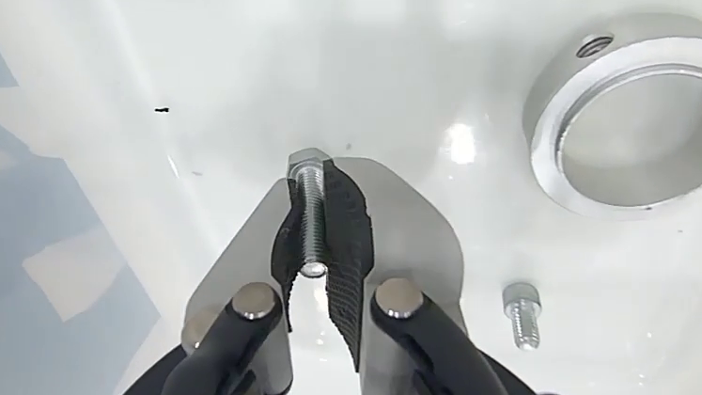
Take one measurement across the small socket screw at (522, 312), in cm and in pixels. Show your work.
Actual size: about 2.4 cm
Endpoints: (520, 282), (525, 349)
Apparent size = sqrt((525 - 520)^2 + (349 - 282)^2) = 67 px
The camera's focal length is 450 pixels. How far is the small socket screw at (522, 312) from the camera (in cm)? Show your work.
Depth = focal length * actual size / apparent size = 450 * 2.4 / 67 = 16.1 cm
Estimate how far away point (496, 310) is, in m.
0.170
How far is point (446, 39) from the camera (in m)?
0.107
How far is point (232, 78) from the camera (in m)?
0.125
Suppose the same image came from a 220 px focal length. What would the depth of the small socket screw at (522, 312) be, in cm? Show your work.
Depth = focal length * actual size / apparent size = 220 * 2.4 / 67 = 7.9 cm
